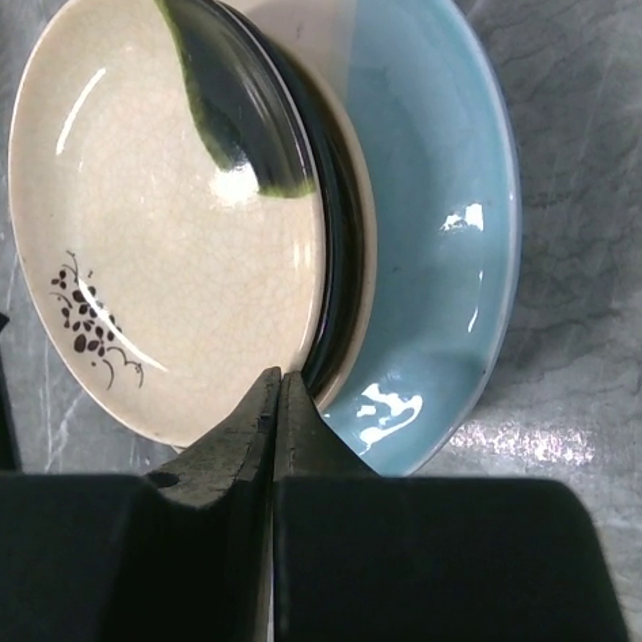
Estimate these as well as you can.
Left or right: which lateral move takes the gripper toward the cream plate at (174, 261)? left
The pale blue plate at (424, 101) is where the cream plate at (174, 261) has to end up. Which way does it move, left or right? right
Relative to the photo, should the cream plate at (174, 261) be pushed down or up so it arrives at the pale blue plate at (424, 101)? up
